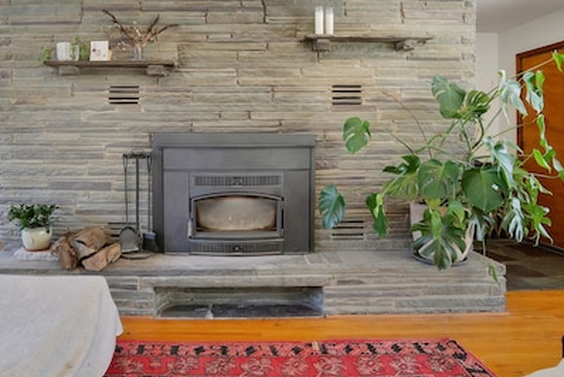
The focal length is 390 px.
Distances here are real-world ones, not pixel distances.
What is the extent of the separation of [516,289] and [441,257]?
1.03m

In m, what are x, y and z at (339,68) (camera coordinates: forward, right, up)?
(2.91, 0.42, 0.91)

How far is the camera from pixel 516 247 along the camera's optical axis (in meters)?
4.29

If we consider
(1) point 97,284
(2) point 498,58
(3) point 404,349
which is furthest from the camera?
(2) point 498,58

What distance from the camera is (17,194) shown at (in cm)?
270

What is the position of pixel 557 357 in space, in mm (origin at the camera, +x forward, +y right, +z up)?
(2270, 1367, -832)

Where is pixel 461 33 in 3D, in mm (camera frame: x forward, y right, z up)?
(3019, 1340, 1190)

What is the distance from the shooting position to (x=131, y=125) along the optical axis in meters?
2.74

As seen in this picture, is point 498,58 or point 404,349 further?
point 498,58

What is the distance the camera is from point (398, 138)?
303cm

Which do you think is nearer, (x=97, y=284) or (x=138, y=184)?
(x=97, y=284)

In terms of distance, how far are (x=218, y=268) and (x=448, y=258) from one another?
140 centimetres

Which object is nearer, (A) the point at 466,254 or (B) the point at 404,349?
(B) the point at 404,349

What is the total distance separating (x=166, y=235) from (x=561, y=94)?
12.9 feet

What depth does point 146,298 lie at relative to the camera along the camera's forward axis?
2.47 m

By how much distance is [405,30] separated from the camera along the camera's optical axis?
2.96 metres

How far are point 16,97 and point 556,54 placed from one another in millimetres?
3670

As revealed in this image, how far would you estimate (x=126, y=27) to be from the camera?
2.61 meters

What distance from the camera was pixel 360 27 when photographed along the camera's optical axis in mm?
2891

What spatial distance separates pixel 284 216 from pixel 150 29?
166cm

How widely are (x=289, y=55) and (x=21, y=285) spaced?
220cm

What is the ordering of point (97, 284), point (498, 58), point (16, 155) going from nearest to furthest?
point (97, 284)
point (16, 155)
point (498, 58)

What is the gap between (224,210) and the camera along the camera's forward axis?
288 centimetres
